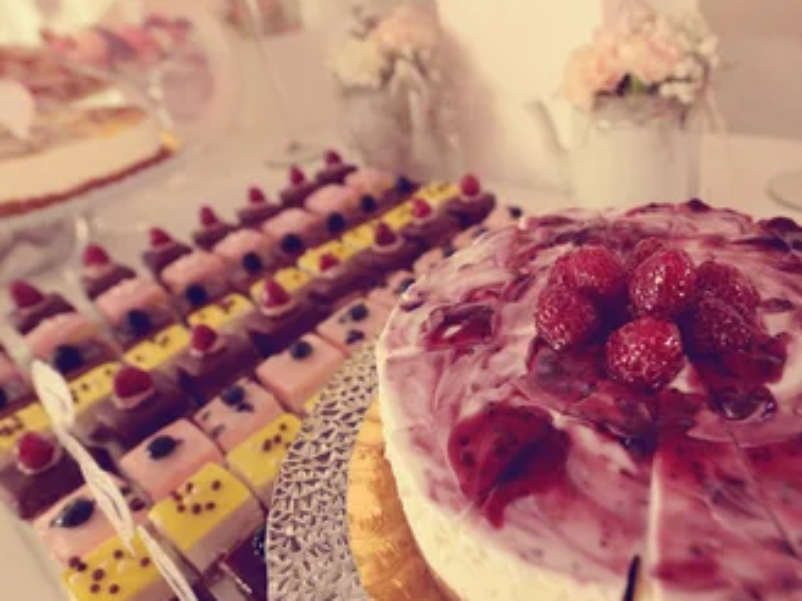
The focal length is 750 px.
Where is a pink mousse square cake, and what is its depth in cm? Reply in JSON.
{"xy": [81, 524], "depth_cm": 30.0}
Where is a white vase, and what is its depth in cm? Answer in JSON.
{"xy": [634, 157], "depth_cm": 42.0}
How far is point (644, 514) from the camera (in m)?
0.21
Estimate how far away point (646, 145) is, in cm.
41.5
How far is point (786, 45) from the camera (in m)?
0.59
